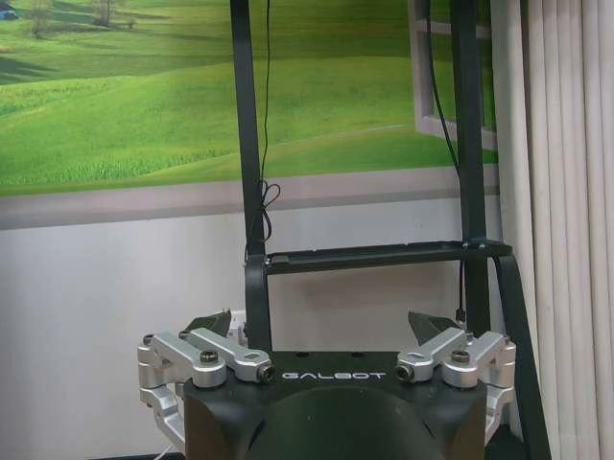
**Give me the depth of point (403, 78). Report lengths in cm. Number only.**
97.0

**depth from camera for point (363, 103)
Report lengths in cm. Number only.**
97.0

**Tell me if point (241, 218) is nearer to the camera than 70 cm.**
No

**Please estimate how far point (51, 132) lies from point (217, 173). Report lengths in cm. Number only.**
43.5

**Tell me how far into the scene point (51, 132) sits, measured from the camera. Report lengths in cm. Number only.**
94.7

